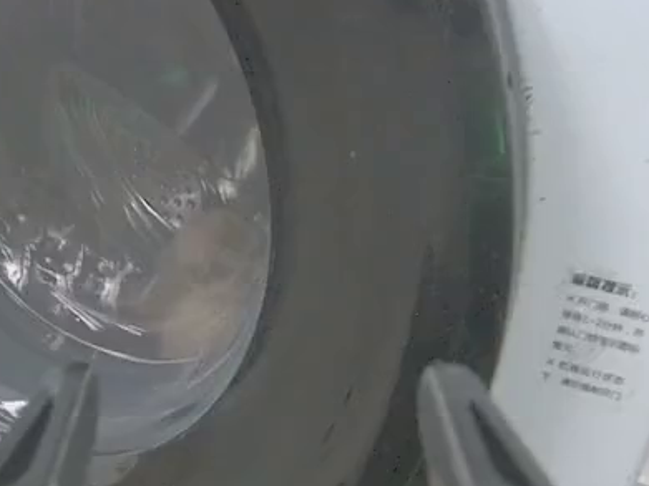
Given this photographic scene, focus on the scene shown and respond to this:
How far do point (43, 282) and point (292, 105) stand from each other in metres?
0.228

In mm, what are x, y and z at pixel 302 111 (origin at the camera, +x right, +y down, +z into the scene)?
(-8, -45, 289)

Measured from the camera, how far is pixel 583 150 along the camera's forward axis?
0.291m

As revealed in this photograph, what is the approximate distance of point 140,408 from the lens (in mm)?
406

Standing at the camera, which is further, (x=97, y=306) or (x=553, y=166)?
(x=97, y=306)

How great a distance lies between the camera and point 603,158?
289mm

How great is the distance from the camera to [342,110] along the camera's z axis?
27.8 cm

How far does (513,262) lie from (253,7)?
125 millimetres

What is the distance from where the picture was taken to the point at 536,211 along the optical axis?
301mm

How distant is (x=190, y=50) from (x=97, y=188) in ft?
0.324

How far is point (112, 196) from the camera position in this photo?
0.412 metres

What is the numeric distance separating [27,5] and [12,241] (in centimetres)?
13.2

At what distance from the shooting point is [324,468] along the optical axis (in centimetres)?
31.1

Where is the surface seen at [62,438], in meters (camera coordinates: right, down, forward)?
(-0.032, 0.023, 0.093)

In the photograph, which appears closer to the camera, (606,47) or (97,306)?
(606,47)

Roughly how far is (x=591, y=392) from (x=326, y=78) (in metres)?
0.153

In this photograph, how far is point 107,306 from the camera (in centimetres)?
43.5

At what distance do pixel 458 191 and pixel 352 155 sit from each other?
0.134ft

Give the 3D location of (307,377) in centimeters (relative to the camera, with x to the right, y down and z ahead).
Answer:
(-0.7, 5.1, 30.9)

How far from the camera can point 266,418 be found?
12.76 inches
